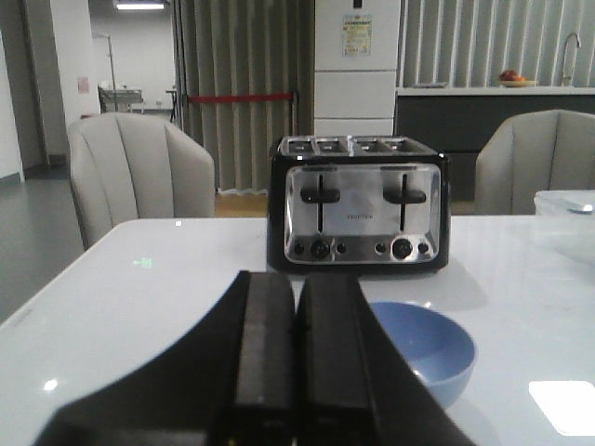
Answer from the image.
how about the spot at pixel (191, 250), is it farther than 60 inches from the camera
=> nope
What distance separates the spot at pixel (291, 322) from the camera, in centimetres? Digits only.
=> 9.6
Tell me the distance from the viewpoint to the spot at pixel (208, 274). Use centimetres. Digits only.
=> 67.6
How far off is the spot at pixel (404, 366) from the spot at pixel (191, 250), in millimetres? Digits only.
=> 719
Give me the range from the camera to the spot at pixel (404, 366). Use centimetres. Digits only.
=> 8.1
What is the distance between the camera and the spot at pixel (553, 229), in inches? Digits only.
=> 32.7
